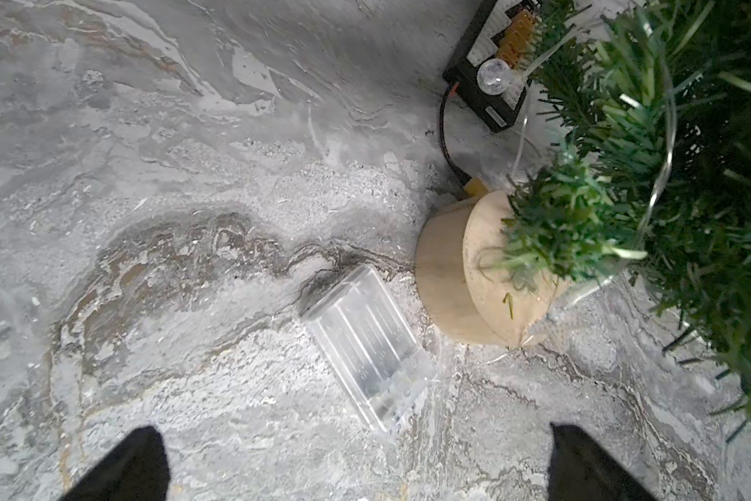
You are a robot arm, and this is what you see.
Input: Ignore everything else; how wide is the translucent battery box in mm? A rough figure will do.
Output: Approx. 51 millimeters
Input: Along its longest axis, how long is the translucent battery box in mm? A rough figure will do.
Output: Approx. 82 millimeters
